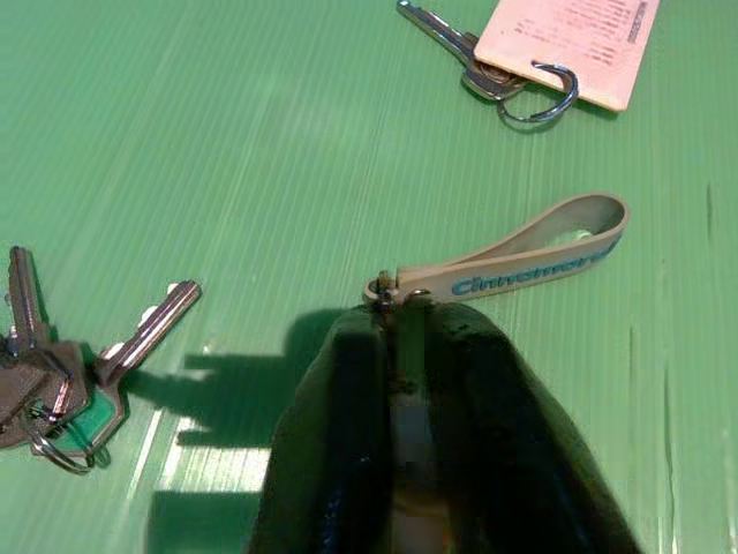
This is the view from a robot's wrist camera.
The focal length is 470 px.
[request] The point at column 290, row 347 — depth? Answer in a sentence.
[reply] Looking through the camera, the point at column 290, row 347 is about 0.114 m away.
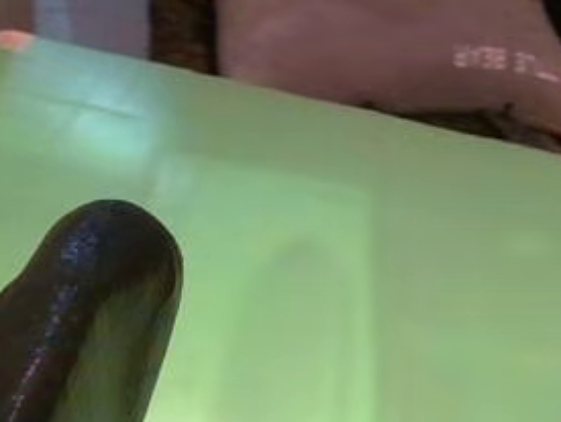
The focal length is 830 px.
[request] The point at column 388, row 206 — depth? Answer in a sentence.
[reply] Looking through the camera, the point at column 388, row 206 is about 0.513 m away.
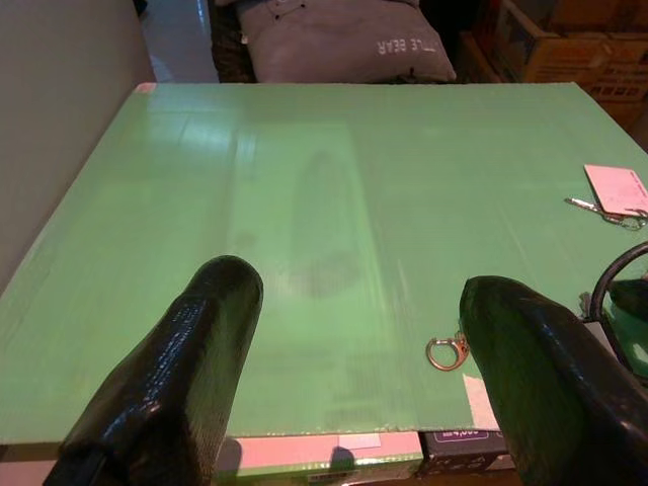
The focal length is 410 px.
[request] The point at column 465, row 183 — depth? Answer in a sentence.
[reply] Looking through the camera, the point at column 465, row 183 is about 0.429 m away.
